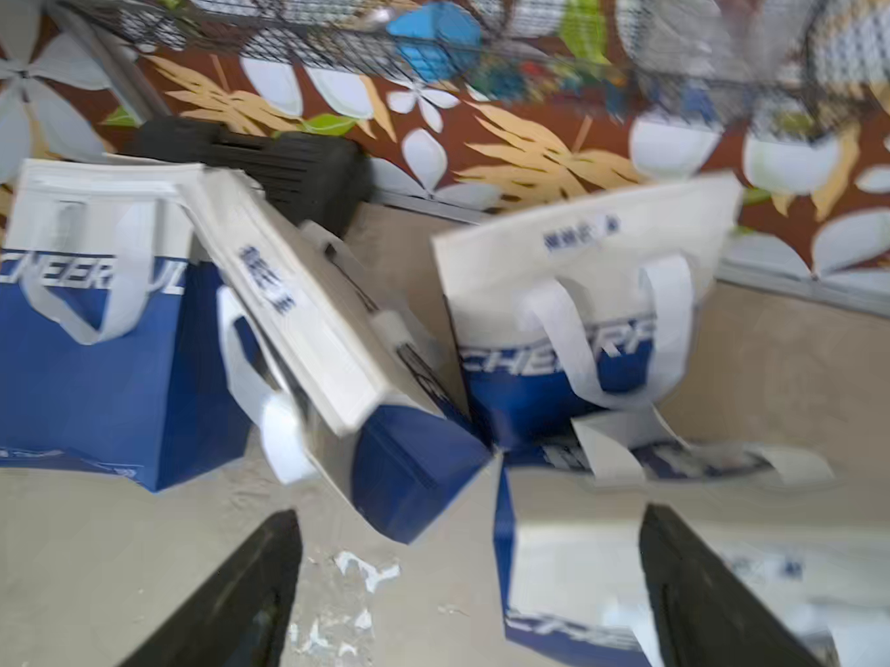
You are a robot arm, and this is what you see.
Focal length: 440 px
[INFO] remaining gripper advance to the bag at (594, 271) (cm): 20
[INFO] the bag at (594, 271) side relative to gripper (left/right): right
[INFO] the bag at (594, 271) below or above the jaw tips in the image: above
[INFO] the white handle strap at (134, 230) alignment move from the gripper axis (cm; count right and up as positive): (-29, -4)
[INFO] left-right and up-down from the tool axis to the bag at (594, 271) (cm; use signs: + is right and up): (8, -4)
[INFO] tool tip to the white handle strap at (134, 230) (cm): 42
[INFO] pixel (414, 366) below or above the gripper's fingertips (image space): above
